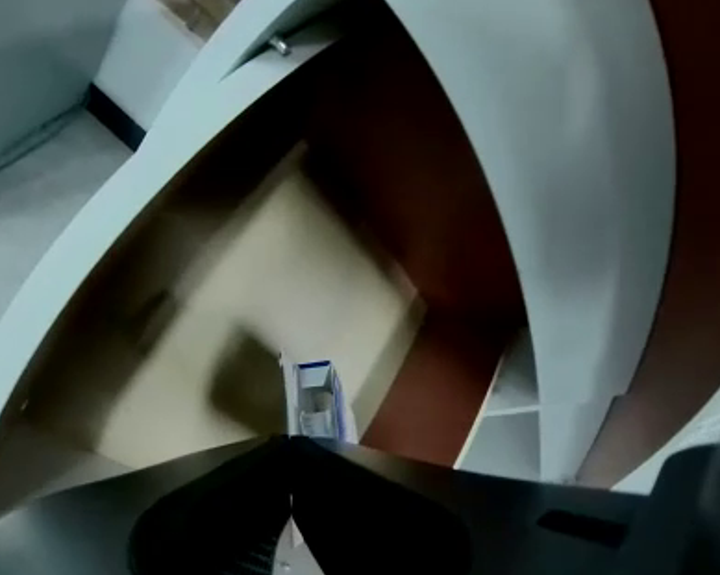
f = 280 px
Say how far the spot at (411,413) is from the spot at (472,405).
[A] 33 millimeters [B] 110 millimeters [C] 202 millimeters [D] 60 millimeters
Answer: D
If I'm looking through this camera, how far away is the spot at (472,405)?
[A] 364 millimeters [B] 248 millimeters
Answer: B
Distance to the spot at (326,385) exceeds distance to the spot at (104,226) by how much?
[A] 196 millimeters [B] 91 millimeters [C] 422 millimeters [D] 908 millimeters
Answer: B
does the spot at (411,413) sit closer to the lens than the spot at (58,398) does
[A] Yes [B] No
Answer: B
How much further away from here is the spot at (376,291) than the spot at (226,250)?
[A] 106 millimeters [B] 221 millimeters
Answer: A
